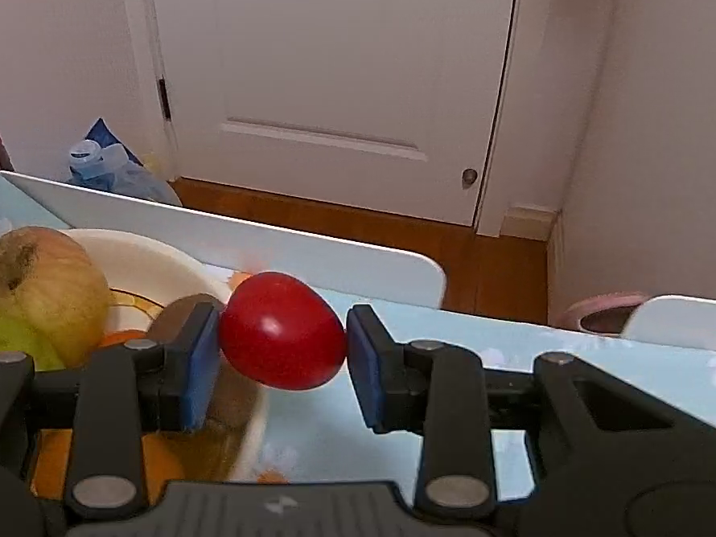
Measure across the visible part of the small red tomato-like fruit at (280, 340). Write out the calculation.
True size ~ 2.6 cm
Opposite edges: (260, 382), (308, 286)
Size in pixels = sqrt((308 - 260)**2 + (382 - 286)**2) = 107 px
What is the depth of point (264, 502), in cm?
5.6
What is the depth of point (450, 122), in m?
1.220
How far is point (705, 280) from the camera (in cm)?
48.8
